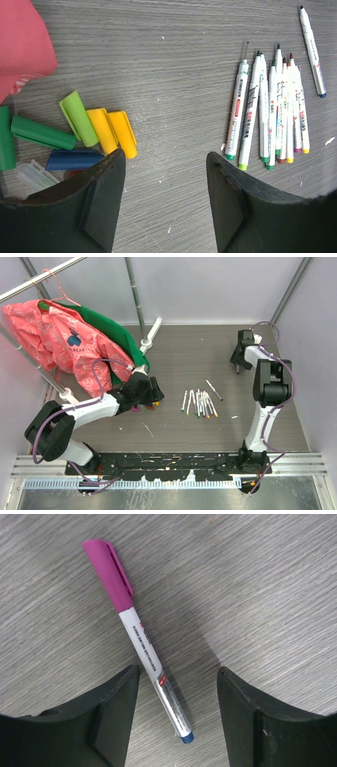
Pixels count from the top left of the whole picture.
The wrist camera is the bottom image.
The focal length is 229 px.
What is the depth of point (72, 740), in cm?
5.9
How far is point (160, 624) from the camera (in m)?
0.143
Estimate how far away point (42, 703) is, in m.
0.154
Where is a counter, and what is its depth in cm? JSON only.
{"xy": [302, 593], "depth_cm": 14.1}
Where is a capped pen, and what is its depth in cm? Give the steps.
Location: (142, 640)
Edges: (94, 539), (193, 738)
Size in pixels = √((193 - 94)² + (738 - 539)²) = 222 px
Actual size ≈ 13.9 cm
Distance = focal length · actual size / size in pixels = 229 · 13.9 / 222 = 14.3 cm
